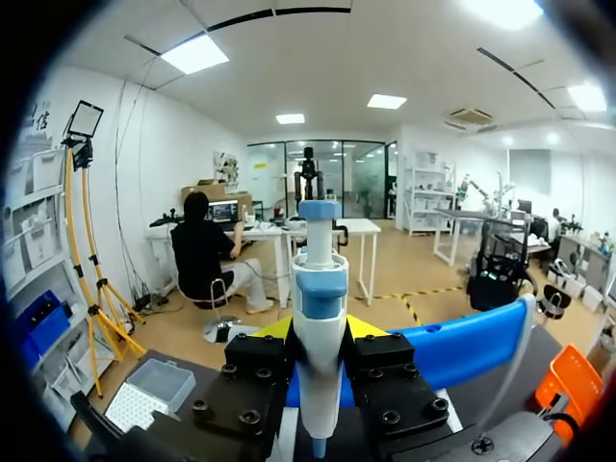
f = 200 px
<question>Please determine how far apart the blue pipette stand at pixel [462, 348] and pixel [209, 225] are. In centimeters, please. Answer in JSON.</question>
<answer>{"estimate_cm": 137.9}</answer>
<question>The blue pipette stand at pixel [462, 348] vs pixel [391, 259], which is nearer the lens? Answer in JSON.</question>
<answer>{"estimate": "blue pipette stand at pixel [462, 348]"}</answer>
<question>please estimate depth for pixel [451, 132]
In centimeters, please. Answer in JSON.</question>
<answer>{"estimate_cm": 353.4}</answer>
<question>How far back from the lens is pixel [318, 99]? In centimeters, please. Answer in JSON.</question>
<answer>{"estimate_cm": 296.9}</answer>
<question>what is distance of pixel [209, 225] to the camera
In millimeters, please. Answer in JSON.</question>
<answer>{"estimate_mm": 1204}</answer>
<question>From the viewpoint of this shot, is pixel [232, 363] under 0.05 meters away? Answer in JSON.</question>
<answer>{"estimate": false}</answer>
